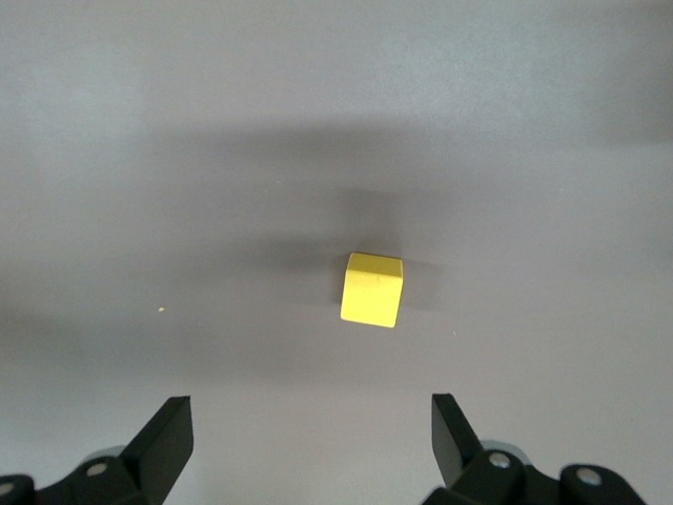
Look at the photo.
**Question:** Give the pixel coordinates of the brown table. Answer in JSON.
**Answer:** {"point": null}

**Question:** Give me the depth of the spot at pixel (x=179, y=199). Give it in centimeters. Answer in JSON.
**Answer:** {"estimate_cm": 40.5}

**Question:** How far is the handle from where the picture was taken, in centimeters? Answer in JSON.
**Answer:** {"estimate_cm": null}

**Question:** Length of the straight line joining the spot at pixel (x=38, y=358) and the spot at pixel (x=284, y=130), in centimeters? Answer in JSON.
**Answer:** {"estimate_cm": 41.7}

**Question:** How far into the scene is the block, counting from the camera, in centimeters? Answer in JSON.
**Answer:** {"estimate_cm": 35.8}

